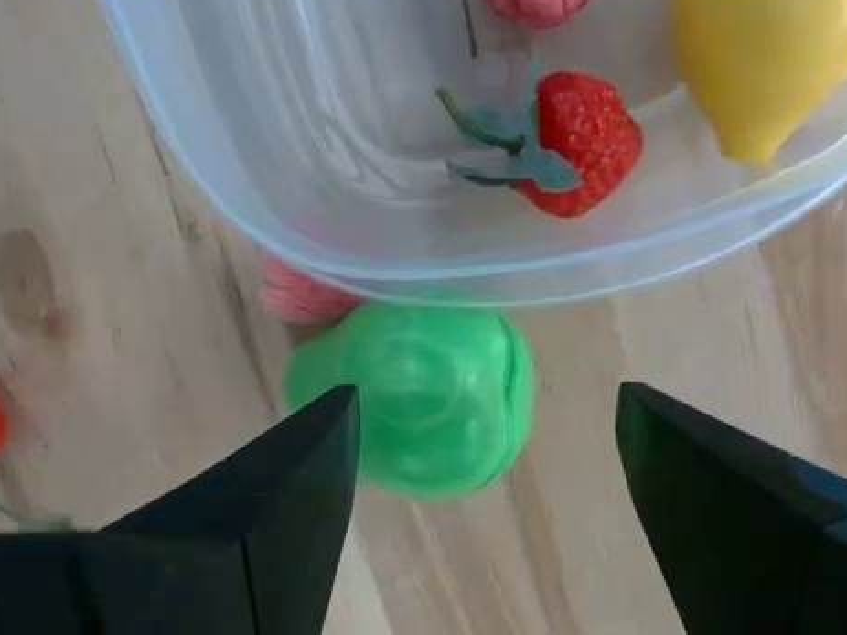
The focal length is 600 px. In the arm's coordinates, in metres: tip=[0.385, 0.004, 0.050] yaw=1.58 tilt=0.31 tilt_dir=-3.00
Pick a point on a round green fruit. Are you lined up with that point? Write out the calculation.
Round green fruit: at (414, 396)
Spot straight below the gripper: (495, 398)
Error right in the picture ~ -0.016 m
Error up in the picture ~ 0.000 m
Picture right, in the arm's axes = (cos(yaw), sin(yaw)) = (cos(1.58), sin(1.58)) = (-0.009, 1.000)
Picture up, in the arm's axes = (-sin(yaw), cos(yaw)) = (-1.000, -0.009)
Move = error right * picture right + error up * picture up = -0.016 * (-0.009, 1.000) + 0.000 * (-1.000, -0.009) = (0.000, -0.016) m
New position = tip + move = (0.385, 0.004) + (0.000, -0.016) = (0.385, -0.012) m
Length of the move = sqrt(0.000**2 + (-0.016)**2) = 0.016 m
Lined up (within 0.02 m)? 0.016 < 0.02, so yes
